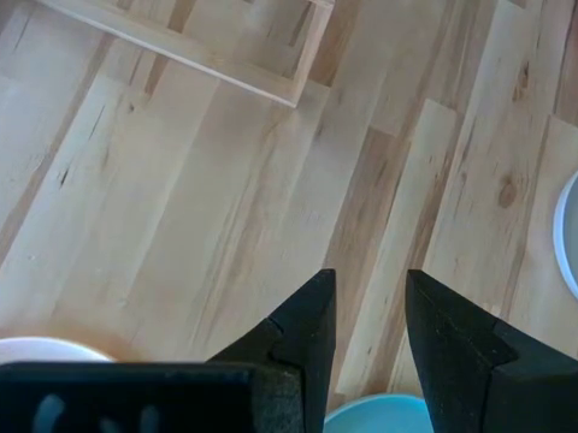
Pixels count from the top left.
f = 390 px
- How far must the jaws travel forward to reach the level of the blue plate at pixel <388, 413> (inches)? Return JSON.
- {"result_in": 6.1}
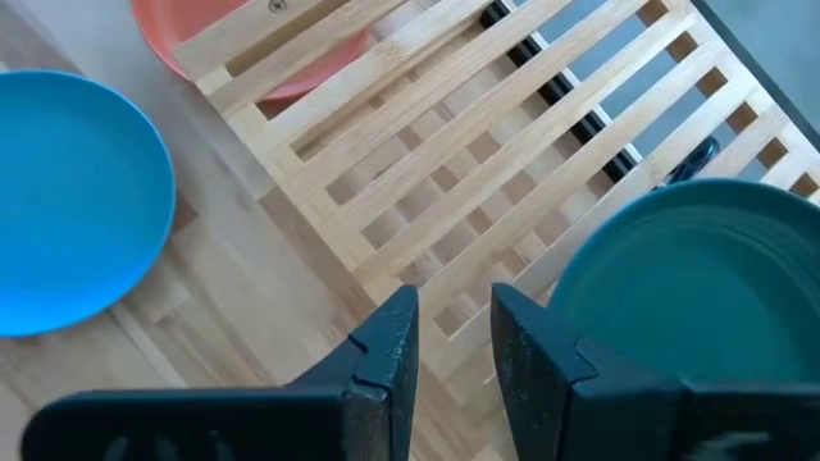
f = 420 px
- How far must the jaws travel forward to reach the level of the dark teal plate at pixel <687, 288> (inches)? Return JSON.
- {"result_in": 3.1}
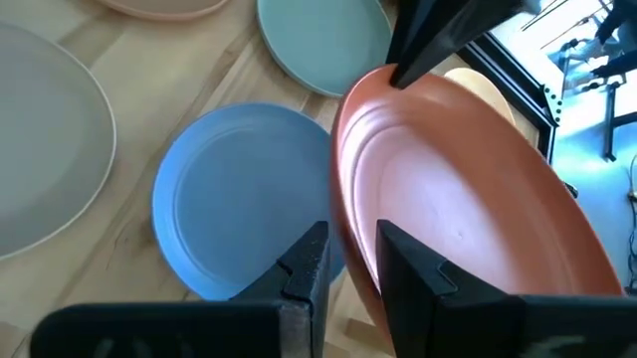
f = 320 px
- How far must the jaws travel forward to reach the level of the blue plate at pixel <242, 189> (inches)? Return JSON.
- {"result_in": 7.8}
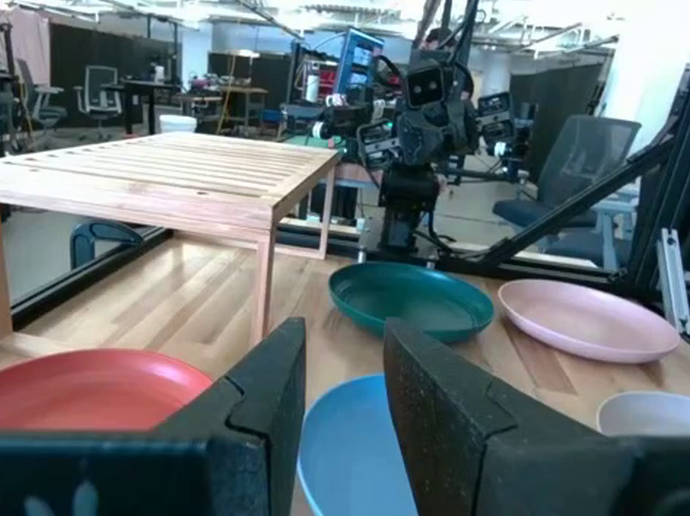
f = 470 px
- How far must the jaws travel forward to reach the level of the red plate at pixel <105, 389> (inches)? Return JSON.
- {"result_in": 8.6}
